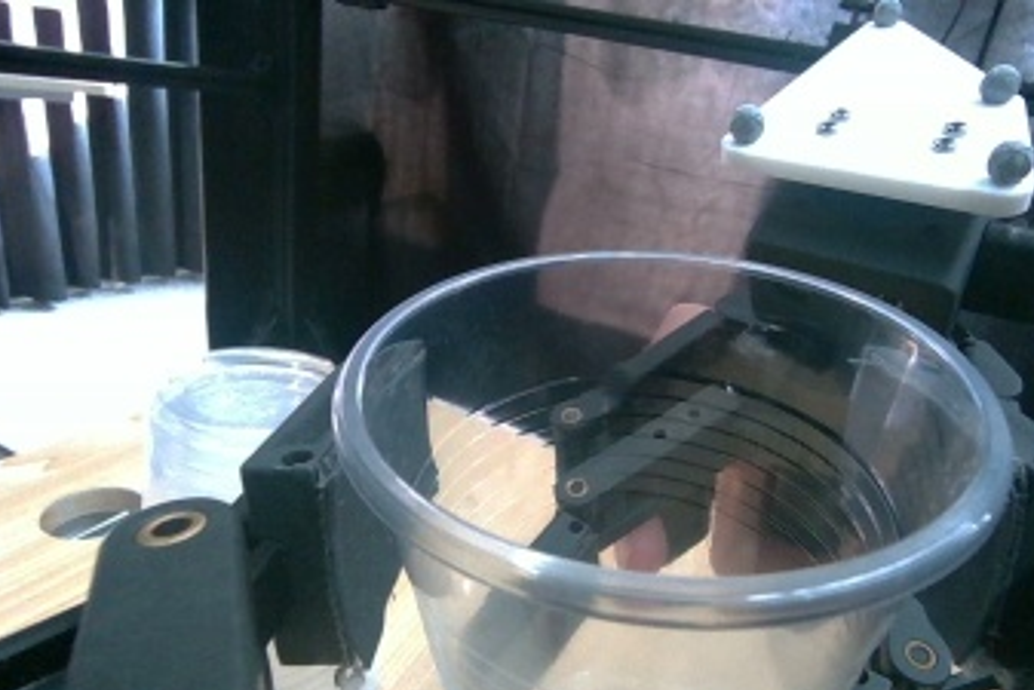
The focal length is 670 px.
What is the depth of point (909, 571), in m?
0.061
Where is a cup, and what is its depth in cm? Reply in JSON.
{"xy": [701, 467], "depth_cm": 14.4}
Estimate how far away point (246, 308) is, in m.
1.414
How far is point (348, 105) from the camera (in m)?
1.393
